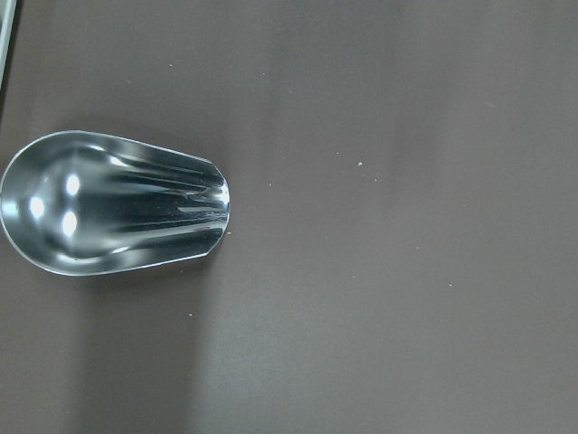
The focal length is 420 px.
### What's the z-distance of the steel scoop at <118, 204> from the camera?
approximately 305 mm

